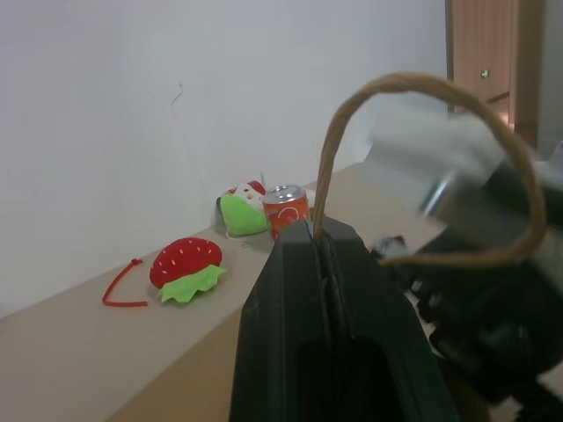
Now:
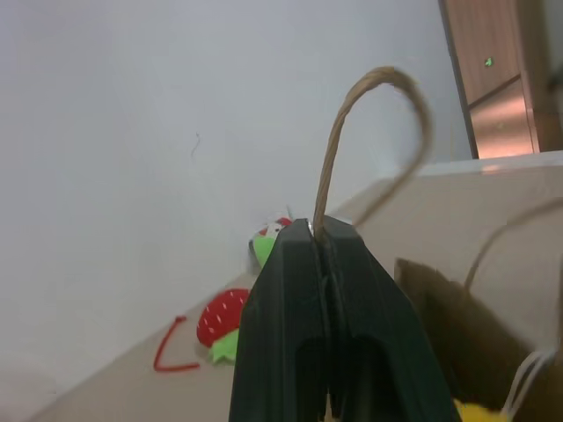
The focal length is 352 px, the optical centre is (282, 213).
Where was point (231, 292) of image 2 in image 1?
[190, 240]
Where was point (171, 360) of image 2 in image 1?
[121, 297]
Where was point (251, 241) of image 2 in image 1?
[218, 198]
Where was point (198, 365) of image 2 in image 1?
[146, 303]
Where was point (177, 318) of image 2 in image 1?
[133, 261]
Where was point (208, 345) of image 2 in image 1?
[159, 286]
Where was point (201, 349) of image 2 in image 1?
[152, 289]
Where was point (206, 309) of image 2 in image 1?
[162, 253]
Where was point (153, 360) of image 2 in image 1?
[103, 295]
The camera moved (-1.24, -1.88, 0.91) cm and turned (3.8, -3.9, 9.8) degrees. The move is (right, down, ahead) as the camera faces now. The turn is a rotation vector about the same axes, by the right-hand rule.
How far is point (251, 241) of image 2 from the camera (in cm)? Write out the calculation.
In image 1: (218, 198)
Lens distortion: small
With the camera's turn undone = (218, 198) rotated by (-3.8, 3.9, -9.8) degrees = (243, 230)
Parallax in y = 230 - 241 = -11 px
Pixels from centre = 230 - 213 = 17 px
Depth = (focal length · move down - pixels from centre · move ahead) / parallax = (352 · (-1.88) - 17 · 0.91) / (-11) = (-661.76 - 15.47) / (-11) = -677.23 / (-11) = 61.6 cm
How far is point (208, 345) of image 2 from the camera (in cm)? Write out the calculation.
In image 1: (159, 286)
Lens distortion: small
With the camera's turn undone = (159, 286) rotated by (-3.8, 3.9, -9.8) degrees = (199, 327)
Parallax in y = 327 - 345 = -18 px
Pixels from centre = 327 - 213 = 114 px
Depth = (focal length · move down - pixels from centre · move ahead) / parallax = (352 · (-1.88) - 114 · 0.91) / (-18) = (-661.76 - 103.74) / (-18) = -765.5 / (-18) = 42.5 cm
